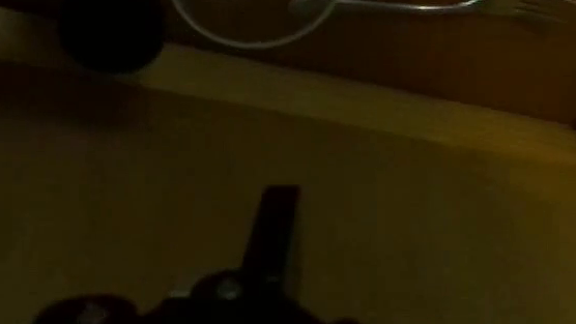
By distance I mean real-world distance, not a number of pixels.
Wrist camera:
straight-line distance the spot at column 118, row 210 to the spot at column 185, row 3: 0.129 metres
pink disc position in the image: can't see any pink disc
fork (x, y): column 504, row 1
